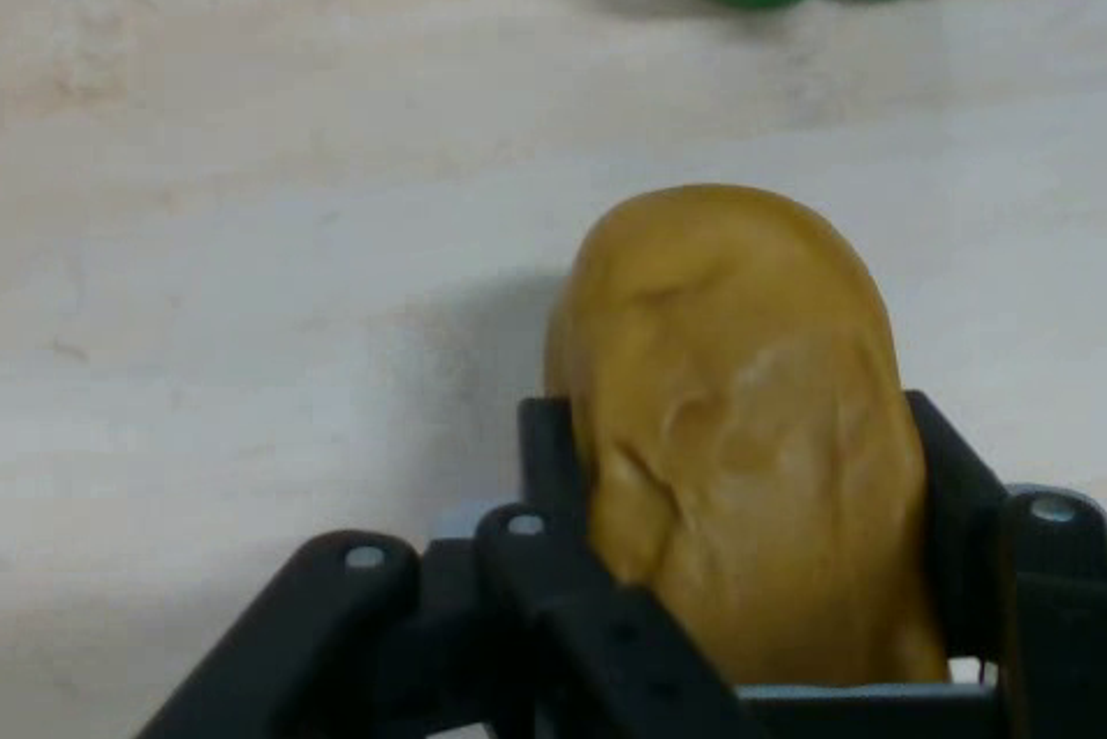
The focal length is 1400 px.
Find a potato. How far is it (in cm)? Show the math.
Location: (751, 429)
Endpoints: (588, 488), (909, 407)
Apparent span = √((909 − 588)² + (488 − 407)²) = 331 px
True span ≈ 4.0 cm
Distance from the camera = focal length × true span / apparent span = 1400 × 4.0 / 331 = 16.9 cm
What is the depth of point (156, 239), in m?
0.241
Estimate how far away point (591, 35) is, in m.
0.256
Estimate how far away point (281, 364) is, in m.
0.236
